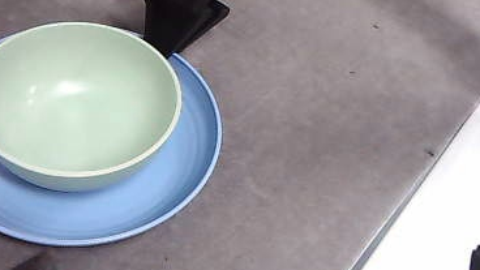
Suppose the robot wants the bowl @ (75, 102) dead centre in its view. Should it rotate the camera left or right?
left
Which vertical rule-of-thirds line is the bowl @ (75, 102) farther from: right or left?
right
